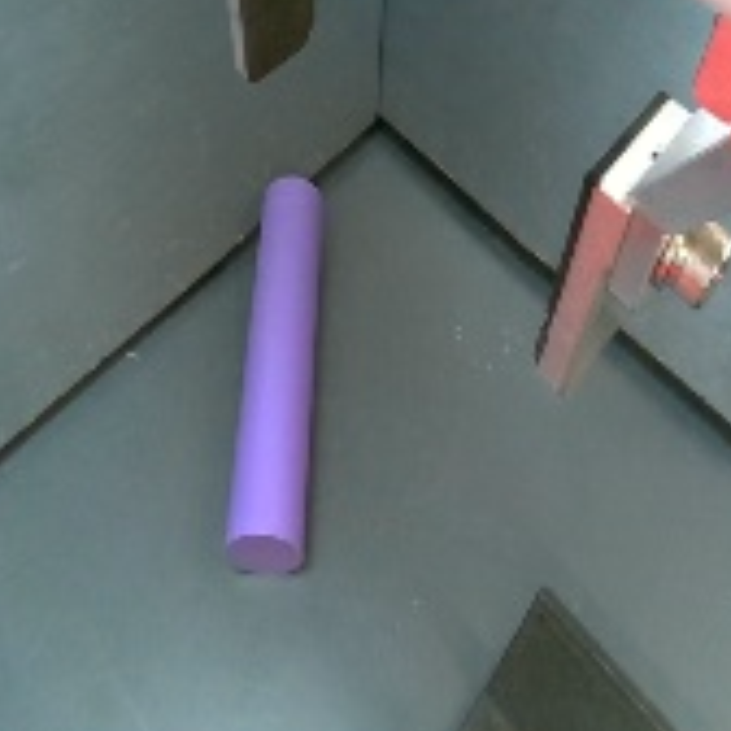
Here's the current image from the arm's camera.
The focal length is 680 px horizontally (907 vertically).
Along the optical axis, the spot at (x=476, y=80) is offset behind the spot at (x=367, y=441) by 50 mm.
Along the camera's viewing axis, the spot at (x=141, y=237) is 338 mm out.
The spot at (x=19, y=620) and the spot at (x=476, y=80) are 300 mm apart.
